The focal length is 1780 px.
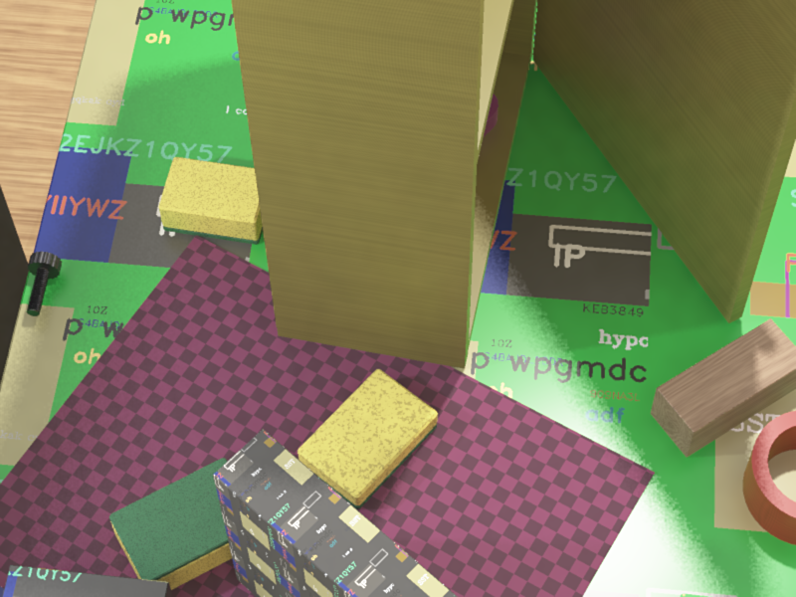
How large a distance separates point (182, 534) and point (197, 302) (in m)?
0.24

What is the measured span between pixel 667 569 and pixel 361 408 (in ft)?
0.94

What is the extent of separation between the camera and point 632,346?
1.56 meters

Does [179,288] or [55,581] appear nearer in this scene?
[55,581]

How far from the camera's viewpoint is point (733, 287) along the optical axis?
152.0 cm

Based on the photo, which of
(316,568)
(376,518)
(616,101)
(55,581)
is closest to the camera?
(316,568)

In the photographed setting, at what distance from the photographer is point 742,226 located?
145.4 centimetres

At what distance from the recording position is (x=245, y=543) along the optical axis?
4.412 feet

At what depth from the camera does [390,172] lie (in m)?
1.31

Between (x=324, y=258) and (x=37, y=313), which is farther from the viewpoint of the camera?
(x=37, y=313)

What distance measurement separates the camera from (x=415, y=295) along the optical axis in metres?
1.46

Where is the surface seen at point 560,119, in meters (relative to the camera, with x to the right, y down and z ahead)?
(0.154, -0.169, 1.685)

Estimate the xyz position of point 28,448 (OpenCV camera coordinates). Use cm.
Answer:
(-31.4, 12.7, 151.0)

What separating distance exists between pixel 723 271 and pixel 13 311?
114.8 cm

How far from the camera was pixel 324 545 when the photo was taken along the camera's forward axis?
124.7 cm

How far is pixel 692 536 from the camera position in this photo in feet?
4.80

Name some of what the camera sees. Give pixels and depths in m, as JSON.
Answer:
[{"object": "bolt", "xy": [42, 273], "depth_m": 1.580}]

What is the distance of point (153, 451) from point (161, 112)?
1.180 feet
